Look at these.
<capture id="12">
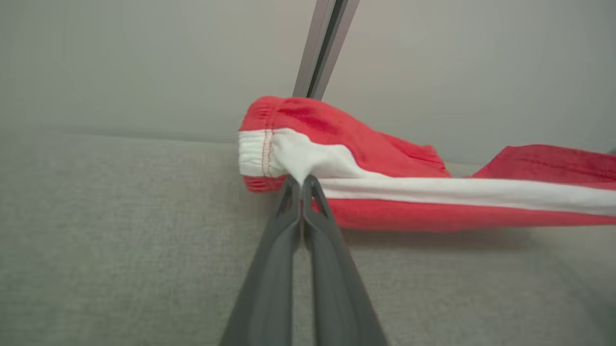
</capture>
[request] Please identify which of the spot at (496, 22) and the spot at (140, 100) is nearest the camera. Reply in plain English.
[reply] The closer one is the spot at (496, 22).
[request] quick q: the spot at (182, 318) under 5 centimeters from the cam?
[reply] no
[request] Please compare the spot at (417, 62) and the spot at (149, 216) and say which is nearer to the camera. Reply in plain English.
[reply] Closer: the spot at (149, 216)
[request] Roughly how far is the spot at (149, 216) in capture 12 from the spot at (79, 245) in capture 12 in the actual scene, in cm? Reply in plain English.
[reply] Estimated: 4.0 centimeters.
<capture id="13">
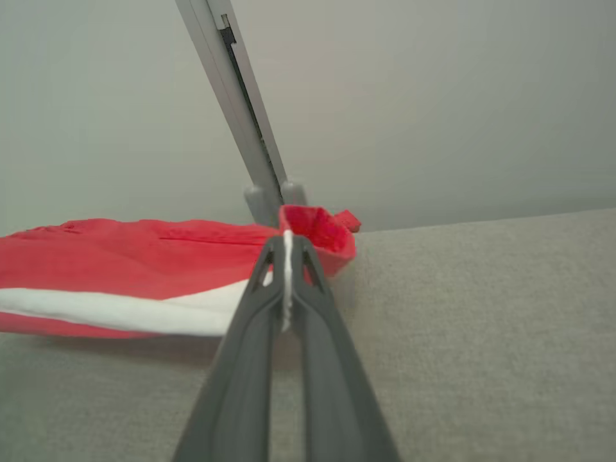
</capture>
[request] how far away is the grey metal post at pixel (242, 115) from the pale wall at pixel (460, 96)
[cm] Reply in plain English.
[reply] About 29.9 centimeters.
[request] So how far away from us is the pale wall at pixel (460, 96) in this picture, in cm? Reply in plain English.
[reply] That's 41.0 centimeters.
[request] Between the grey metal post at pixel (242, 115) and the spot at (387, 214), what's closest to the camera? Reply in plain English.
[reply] The grey metal post at pixel (242, 115) sits closer.
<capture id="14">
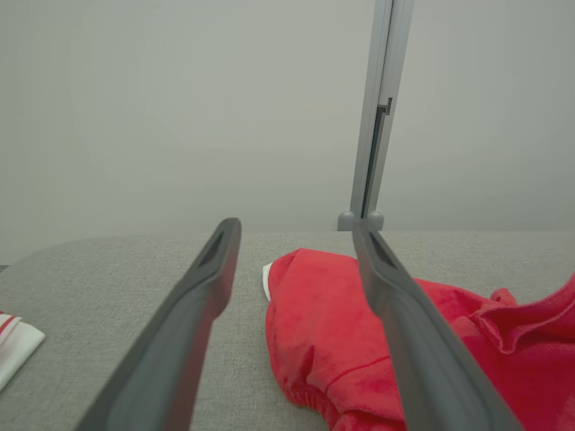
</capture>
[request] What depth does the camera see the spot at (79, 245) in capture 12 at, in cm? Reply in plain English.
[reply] The camera is 13.6 centimeters from the spot at (79, 245) in capture 12.
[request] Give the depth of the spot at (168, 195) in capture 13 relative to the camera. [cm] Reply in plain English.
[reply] 57.6 centimeters.
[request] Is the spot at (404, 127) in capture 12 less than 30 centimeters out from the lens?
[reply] no
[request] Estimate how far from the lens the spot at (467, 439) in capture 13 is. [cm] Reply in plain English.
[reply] Roughly 15.7 centimeters.
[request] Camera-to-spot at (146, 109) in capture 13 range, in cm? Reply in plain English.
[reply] Depth: 46.5 centimeters.
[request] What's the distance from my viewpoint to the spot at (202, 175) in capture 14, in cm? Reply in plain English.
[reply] Looks like 66.2 centimeters.
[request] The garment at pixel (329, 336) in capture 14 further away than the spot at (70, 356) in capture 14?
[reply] no
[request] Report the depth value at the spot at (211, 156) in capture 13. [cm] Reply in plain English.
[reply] Approximately 51.3 centimeters.
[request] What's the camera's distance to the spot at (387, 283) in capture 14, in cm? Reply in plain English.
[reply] It's roughly 7.4 centimeters from the lens.
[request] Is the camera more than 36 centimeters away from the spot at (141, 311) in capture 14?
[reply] no
